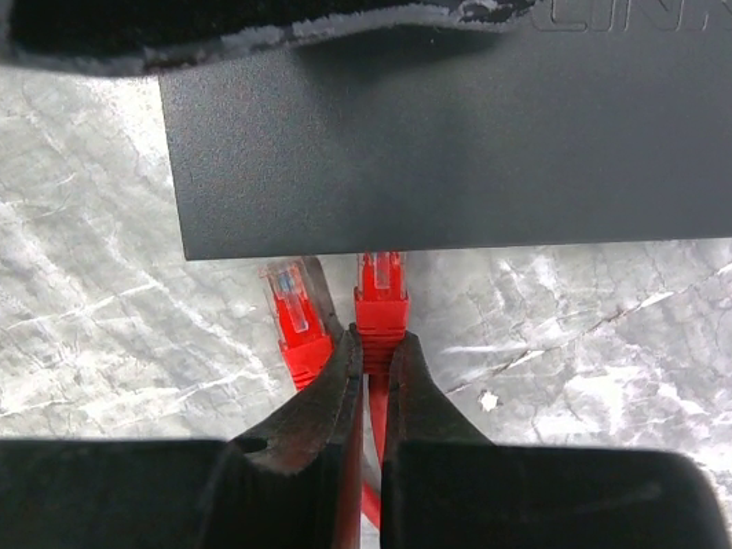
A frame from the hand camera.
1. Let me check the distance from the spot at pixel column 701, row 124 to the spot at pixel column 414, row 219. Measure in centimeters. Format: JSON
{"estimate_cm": 6.2}
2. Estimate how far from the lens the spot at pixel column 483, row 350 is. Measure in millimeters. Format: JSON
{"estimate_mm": 154}
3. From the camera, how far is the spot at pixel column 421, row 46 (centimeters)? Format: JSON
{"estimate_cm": 10.2}
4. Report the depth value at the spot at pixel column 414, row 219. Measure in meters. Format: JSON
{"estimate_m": 0.114}
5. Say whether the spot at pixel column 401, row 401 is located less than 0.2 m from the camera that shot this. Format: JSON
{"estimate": true}
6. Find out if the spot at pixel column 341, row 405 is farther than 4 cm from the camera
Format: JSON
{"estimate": true}
